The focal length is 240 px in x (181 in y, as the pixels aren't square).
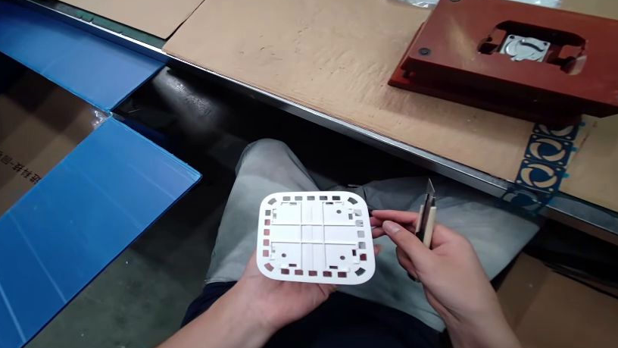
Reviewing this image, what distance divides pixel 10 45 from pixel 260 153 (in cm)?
51.5

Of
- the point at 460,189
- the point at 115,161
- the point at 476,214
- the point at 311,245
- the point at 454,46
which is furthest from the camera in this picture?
the point at 460,189

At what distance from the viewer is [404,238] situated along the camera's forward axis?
0.26m

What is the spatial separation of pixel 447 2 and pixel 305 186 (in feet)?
1.28

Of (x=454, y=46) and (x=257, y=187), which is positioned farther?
(x=257, y=187)

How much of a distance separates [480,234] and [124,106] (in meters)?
1.32

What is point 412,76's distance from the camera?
0.30 metres

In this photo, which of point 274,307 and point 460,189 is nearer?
point 274,307

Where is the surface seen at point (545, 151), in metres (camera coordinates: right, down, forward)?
(0.266, -0.037, 0.318)

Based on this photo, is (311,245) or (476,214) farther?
(476,214)

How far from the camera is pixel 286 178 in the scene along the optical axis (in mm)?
492

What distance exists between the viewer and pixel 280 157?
533 mm

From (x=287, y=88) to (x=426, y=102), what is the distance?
177 millimetres

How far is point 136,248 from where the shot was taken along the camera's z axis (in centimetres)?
91.5

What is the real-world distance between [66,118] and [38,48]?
0.21 m

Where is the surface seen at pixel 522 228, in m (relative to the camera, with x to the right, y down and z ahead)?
(0.302, 0.102, 0.404)

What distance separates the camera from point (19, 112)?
0.50 metres

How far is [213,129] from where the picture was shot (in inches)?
39.58

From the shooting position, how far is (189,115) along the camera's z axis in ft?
3.24

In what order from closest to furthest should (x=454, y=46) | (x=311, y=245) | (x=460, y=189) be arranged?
(x=311, y=245) < (x=454, y=46) < (x=460, y=189)

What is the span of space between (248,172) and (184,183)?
0.700 feet

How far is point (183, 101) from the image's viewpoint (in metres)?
0.99

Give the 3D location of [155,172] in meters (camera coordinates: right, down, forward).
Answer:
(-0.200, -0.003, 0.291)
